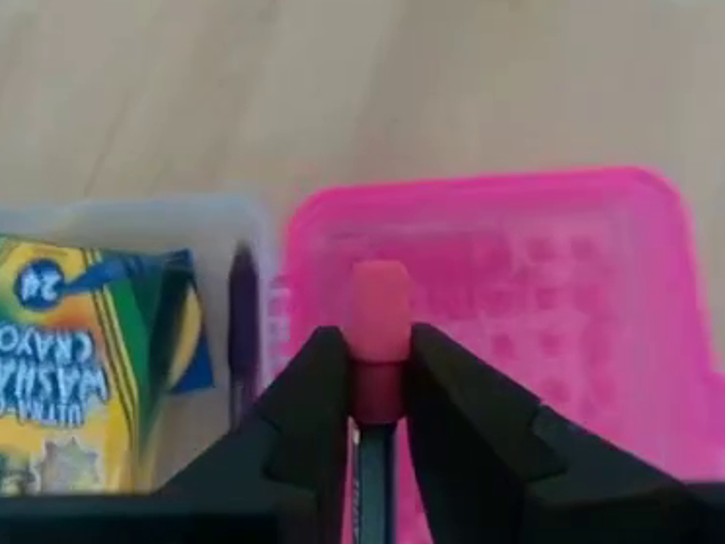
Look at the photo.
What distance separates the green-yellow crayon box near (47, 373) from the dark pen near (240, 326) (cm)?
6.4 centimeters

How far away does the dark pen near (240, 326) sit from the point where this was shot (cm)?
21.8 centimeters

Is the green-yellow crayon box near (47, 373) further away from the camera than the pink eraser near (379, 310)?
yes

Length of the straight line joining point (431, 457) and point (406, 260) (cm)?
14.9 centimeters

Estimate depth: point (603, 400). Report lengths in cm.
23.3 centimeters

How far are point (511, 160) and the pink eraser near (379, 310) from each other (cm)?
16.9 centimeters

How far away does point (431, 457) sit from the point where this was shot (cm)?
9.0 centimeters

Is point (517, 77) out past 40 centimeters from the camera?
no

